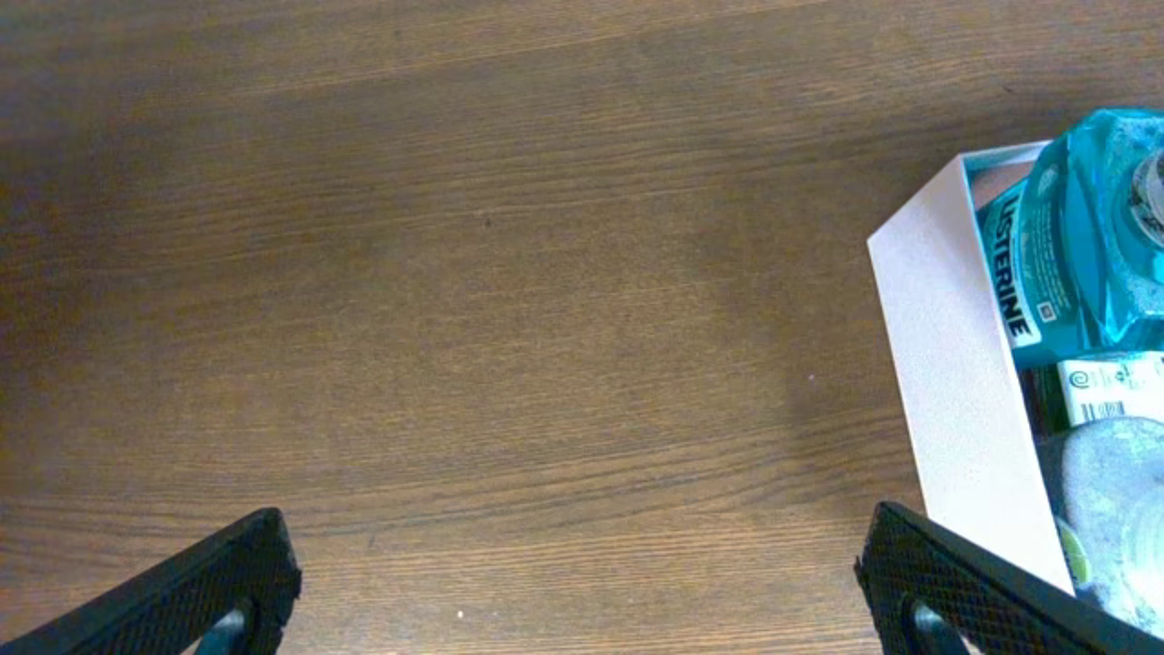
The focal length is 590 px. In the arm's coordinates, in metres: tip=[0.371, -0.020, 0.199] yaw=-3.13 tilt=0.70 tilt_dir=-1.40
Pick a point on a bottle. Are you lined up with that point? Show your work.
Bottle: pixel (1073, 226)
Where the gripper would land if it went straight down: (633, 491)
Offset right in the image ≈ 0.141 m
Offset up in the image ≈ 0.084 m
Image right, in the arm's axes = (cos(yaw), sin(yaw)) = (cos(-3.13), sin(-3.13)) = (-1.000, -0.012)
Image up, in the arm's axes = (-sin(yaw), cos(yaw)) = (0.012, -1.000)
Move = offset right · image right + offset up · image up = 0.141 · (-1.000, -0.012) + 0.084 · (0.012, -1.000) = (-0.140, -0.086) m
Goal = tip + move = (0.371, -0.020) + (-0.140, -0.086) = (0.231, -0.106) m
Length of the move = √((-0.140)² + (-0.086)²) = 0.164 m
Lined up (within 0.02 m)? 0.164 ≥ 0.02, so no
